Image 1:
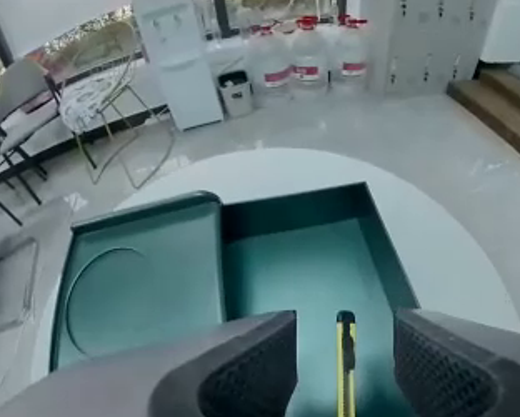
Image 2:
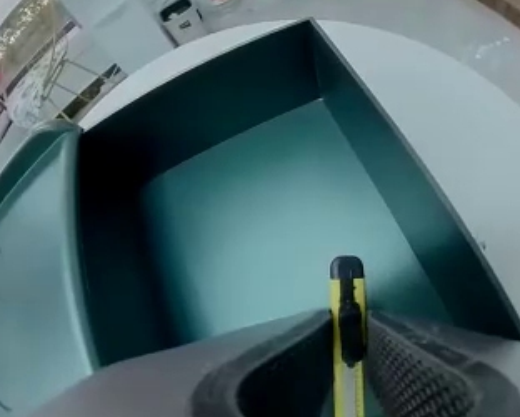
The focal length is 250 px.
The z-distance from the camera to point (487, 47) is 0.79 meters.
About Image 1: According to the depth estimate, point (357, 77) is 1.67 meters from the camera.
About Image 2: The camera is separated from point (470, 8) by 0.89 meters.
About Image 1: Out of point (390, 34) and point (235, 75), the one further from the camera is point (235, 75).
